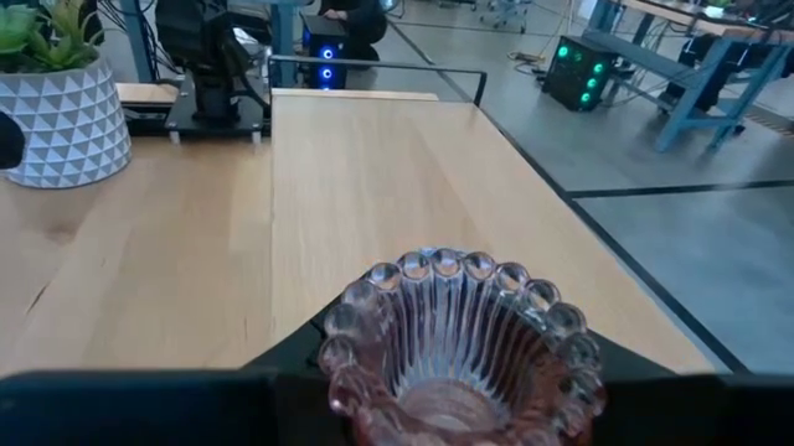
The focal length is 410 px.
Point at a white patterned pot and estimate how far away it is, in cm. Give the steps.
Location: (62, 104)
Edge pixels: (54, 73), (73, 186)
Size in the image = sqrt((73 - 54)**2 + (186 - 73)**2) = 115 px
Physical size ~ 11.8 cm
Depth = focal length * physical size / size in the image = 410 * 11.8 / 115 = 42.1 cm
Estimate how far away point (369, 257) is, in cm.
21.1
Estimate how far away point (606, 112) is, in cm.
353.6
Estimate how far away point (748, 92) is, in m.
3.02
